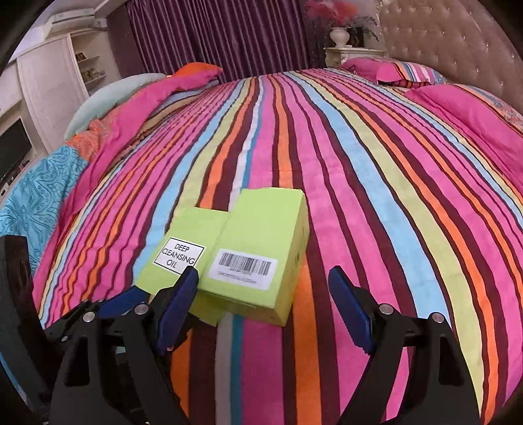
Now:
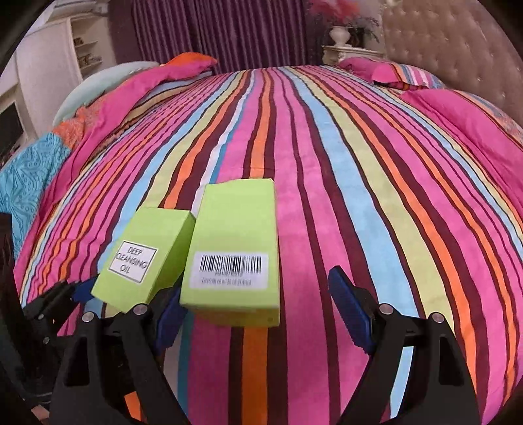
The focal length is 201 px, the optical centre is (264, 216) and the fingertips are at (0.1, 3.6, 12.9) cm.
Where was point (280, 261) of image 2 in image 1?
[319, 251]
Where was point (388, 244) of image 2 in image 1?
[409, 230]
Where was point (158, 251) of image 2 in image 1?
[205, 249]
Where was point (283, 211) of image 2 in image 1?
[315, 207]
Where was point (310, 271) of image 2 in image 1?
[346, 257]
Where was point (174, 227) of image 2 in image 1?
[213, 228]
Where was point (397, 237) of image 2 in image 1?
[416, 224]
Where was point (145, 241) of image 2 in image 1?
[190, 239]
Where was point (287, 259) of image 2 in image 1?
[325, 248]
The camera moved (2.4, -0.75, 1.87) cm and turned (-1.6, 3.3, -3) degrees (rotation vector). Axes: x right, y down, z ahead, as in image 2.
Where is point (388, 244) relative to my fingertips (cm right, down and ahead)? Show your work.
Match in image 1: (409, 230)
Lens distortion: large, but it mostly cancels out here
Without the rotation = (409, 230) rotated by (1.6, -3.3, 3) degrees = (391, 231)
Shift in y = 231 − 244 = -13 px
Pixels from centre = 231 − 216 = 15 px
Depth = (focal length × move down − pixels from centre × move ahead) ÷ shift = (201 × (-0.75) − 15 × 1.87) ÷ (-13) = (-150.75 − 28.05) ÷ (-13) = -178.8 ÷ (-13) = 13.8 cm
Right of the camera ≈ 9.9 cm
Down from the camera ≈ 2.2 cm
Offset = (right, down, depth) − fingertips = (9.9, 2.2, 13.8) − (0.1, 3.6, 12.9) = (9.8, -1.4, 0.9) cm
Would the fingertips close on that exact spot? no
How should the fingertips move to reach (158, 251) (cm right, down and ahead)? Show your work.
Match in image 1: (205, 249)
Lens distortion: too large to triangulate
Estimated depth ≈ 11.3 cm
Right of the camera ≈ -6.7 cm
Down from the camera ≈ 2.2 cm
Offset = (right, down, depth) − fingertips = (-6.7, 2.2, 11.3) − (0.1, 3.6, 12.9) = (-6.8, -1.4, -1.6) cm
Would the fingertips close on that exact spot? no
